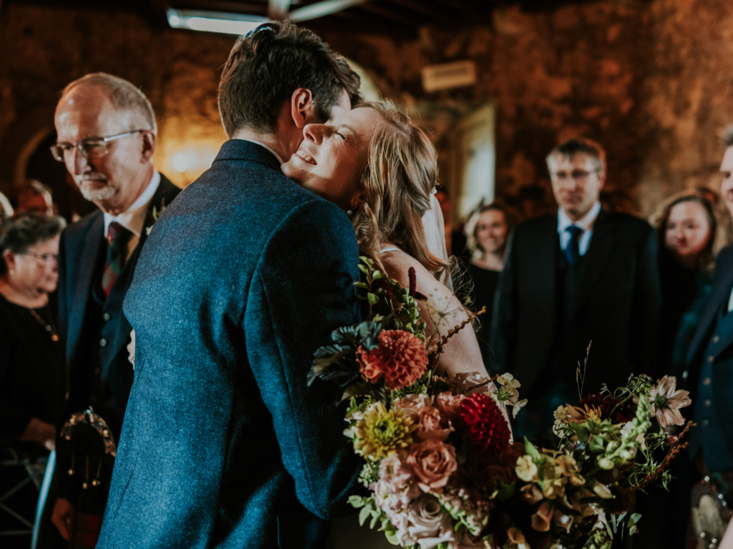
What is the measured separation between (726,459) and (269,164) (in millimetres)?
2220

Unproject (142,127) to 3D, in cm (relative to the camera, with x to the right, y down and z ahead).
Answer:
(-80, -52, 242)

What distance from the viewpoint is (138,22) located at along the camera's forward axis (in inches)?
326

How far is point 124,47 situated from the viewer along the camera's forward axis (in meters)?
8.22

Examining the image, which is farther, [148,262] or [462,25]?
[462,25]

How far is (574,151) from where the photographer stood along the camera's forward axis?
3.71 meters

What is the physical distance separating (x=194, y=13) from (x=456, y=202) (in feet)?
13.5

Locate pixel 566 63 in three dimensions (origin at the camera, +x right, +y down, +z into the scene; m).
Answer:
(2.14, -2.27, 7.25)

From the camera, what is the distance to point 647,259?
349 centimetres

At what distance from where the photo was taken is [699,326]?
114 inches

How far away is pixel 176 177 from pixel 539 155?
4394 millimetres

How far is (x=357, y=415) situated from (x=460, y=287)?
0.93 m

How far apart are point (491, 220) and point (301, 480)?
3.65 metres

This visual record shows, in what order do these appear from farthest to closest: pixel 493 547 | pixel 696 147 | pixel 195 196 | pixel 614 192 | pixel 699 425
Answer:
1. pixel 614 192
2. pixel 696 147
3. pixel 699 425
4. pixel 195 196
5. pixel 493 547

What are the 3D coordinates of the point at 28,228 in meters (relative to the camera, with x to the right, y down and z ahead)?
(-1.50, -0.20, 3.02)

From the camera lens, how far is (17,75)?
786 centimetres

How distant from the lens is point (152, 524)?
1219 millimetres

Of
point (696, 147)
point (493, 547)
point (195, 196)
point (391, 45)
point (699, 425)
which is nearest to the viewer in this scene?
point (493, 547)

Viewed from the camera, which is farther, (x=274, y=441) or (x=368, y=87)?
(x=368, y=87)

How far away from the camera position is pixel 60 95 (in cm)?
268

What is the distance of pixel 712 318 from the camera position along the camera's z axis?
9.27 ft

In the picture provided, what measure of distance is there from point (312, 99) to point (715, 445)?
2.16 meters

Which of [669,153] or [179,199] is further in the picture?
[669,153]
